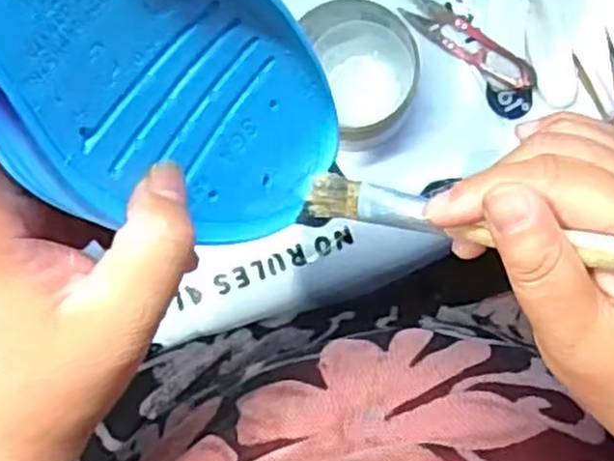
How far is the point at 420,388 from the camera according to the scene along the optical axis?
12.96 inches

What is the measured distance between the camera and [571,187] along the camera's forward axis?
231mm

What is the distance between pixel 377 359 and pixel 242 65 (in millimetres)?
157

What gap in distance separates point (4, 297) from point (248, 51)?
108mm

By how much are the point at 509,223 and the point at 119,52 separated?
0.12 m

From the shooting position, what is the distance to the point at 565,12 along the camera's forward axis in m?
0.49

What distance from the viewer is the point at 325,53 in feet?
1.58

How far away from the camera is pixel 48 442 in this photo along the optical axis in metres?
0.25

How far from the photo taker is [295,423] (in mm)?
327

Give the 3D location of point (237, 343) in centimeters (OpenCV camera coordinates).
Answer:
(-4.4, 7.3, 51.3)

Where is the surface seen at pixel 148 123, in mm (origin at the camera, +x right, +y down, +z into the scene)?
(-49, -34, 250)

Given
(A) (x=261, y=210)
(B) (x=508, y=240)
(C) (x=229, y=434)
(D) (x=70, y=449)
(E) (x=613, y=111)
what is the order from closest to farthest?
1. (B) (x=508, y=240)
2. (D) (x=70, y=449)
3. (A) (x=261, y=210)
4. (C) (x=229, y=434)
5. (E) (x=613, y=111)

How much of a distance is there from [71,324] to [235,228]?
0.07 metres

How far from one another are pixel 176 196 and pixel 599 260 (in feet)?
0.44

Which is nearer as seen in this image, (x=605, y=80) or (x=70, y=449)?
(x=70, y=449)

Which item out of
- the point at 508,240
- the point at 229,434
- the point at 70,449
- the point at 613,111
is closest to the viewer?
the point at 508,240

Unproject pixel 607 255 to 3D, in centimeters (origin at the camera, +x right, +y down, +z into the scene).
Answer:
(9.3, 0.8, 22.6)

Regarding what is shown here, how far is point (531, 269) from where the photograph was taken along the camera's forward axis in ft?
0.74

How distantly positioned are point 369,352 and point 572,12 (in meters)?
0.28

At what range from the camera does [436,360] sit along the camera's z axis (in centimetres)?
35.0

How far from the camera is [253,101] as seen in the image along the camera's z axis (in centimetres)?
28.0

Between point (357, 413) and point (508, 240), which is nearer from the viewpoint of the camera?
point (508, 240)
